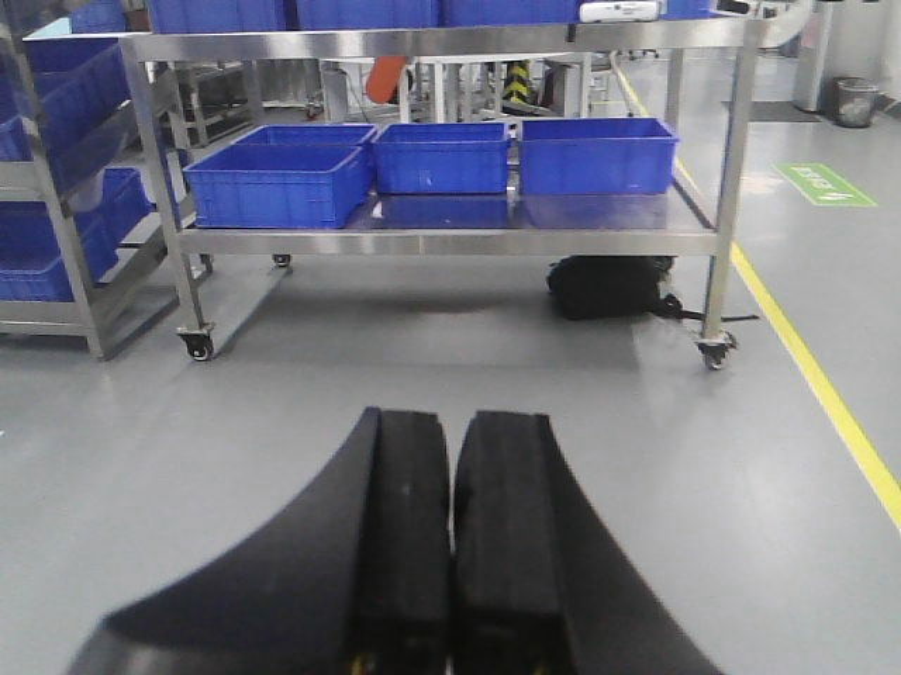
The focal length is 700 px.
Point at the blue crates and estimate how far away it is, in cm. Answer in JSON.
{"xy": [275, 184], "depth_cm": 183.7}
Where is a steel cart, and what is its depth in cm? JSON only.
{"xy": [424, 45], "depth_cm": 159.8}
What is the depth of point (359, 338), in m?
2.081
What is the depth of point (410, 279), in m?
2.459
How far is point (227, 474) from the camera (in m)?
1.544
